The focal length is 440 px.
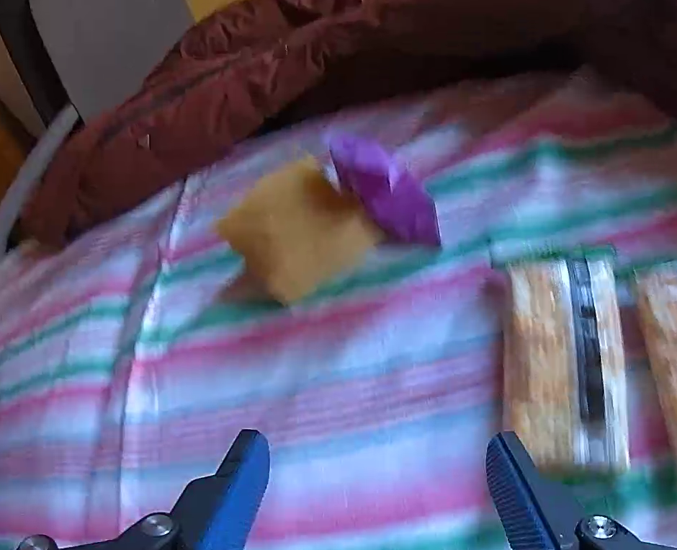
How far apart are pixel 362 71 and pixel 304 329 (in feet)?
0.631

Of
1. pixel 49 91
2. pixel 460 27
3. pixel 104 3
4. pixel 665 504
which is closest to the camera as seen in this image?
pixel 665 504

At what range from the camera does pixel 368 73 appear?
29.6 centimetres

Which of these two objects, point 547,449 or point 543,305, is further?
point 543,305

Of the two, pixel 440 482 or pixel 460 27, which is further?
pixel 460 27

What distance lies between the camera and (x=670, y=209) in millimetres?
184

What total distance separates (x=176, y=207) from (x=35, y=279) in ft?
0.646

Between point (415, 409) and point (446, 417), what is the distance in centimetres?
1.4

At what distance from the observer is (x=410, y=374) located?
0.611ft

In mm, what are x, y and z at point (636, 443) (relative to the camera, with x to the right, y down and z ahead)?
(116, 64, 135)

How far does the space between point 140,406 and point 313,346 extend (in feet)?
0.354

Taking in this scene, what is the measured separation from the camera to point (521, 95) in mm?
261

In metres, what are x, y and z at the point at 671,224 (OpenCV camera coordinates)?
(0.169, -0.031, 0.179)

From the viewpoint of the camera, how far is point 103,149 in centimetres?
30.0

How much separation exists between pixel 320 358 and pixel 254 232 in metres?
0.069

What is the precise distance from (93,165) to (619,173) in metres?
0.360

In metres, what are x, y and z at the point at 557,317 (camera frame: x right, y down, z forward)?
(0.087, 0.016, 0.161)

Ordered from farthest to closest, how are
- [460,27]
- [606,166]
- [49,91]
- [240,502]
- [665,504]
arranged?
[49,91] → [460,27] → [606,166] → [665,504] → [240,502]

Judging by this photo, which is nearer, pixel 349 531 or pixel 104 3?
pixel 349 531

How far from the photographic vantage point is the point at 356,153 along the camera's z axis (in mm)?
201

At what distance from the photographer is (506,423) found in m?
0.151

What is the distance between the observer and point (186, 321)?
249 mm

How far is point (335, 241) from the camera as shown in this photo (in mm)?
212
